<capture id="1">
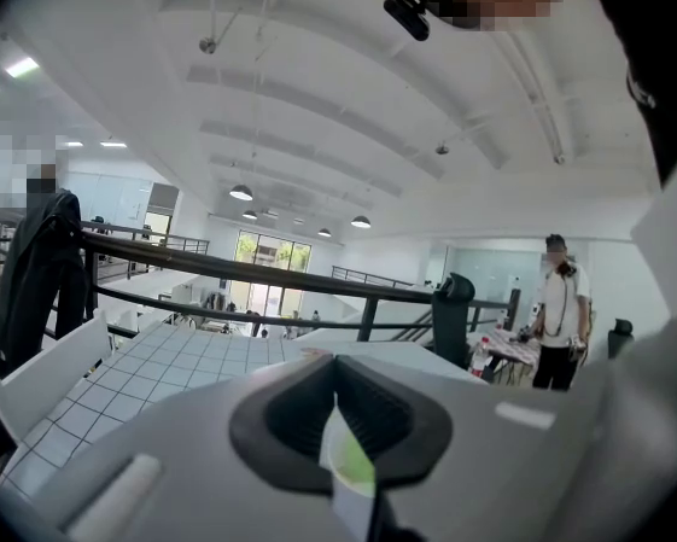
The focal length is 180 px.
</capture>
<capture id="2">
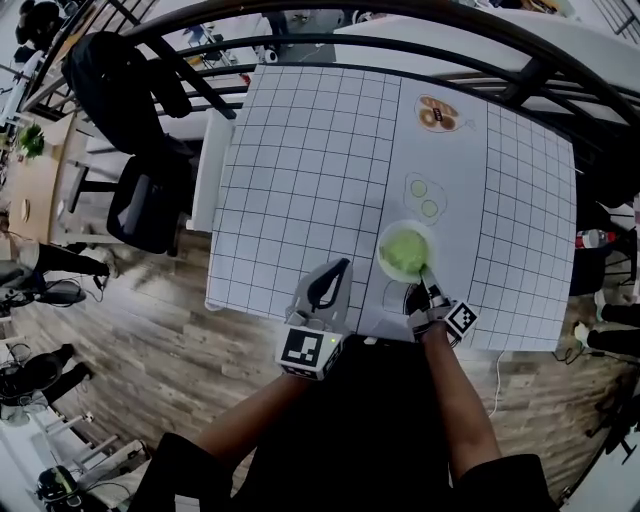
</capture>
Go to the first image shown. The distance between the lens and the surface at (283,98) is 2.14 meters.
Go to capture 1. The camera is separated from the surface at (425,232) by 4.07 meters.
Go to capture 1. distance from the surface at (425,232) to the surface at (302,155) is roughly 3.34 meters
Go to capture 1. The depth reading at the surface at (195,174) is 3.41 meters.
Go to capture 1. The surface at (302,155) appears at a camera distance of 3.56 meters.
